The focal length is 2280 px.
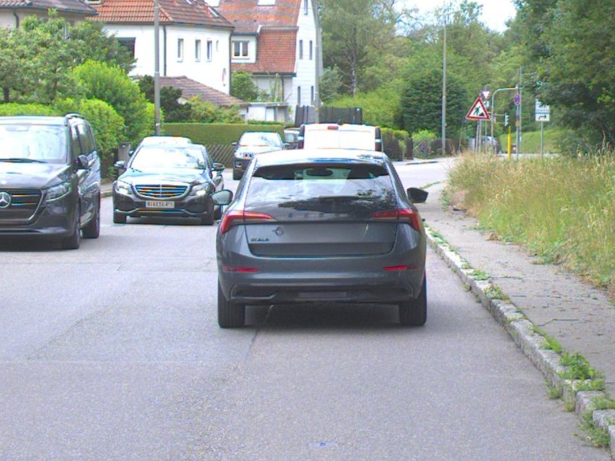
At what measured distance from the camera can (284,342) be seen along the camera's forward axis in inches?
728

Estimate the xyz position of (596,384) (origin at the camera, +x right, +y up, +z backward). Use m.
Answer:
(1.73, -0.92, -13.65)

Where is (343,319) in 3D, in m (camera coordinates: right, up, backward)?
(0.28, -0.68, -17.71)

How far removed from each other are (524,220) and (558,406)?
78.8 feet

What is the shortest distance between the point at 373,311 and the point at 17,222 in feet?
47.8

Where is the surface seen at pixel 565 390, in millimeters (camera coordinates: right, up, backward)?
(1683, -1039, -14890)

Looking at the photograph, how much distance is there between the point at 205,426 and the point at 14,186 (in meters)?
19.0

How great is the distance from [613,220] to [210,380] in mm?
11214

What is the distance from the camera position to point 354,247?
17669mm

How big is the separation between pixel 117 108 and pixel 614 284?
4096 centimetres

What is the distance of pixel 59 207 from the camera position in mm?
31582

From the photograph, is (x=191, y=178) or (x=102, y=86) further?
(x=102, y=86)

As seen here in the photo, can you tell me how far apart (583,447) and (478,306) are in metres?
10.8

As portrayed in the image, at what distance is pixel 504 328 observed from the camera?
20031mm

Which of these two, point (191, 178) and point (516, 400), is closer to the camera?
point (516, 400)

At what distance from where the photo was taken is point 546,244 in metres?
33.2

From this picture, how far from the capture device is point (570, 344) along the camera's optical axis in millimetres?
17134

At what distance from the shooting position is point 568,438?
12.6 meters

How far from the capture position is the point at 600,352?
16420mm

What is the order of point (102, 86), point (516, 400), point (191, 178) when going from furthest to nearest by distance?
1. point (102, 86)
2. point (191, 178)
3. point (516, 400)

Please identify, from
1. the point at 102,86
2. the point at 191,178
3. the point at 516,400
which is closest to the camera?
the point at 516,400

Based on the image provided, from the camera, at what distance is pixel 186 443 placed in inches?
486
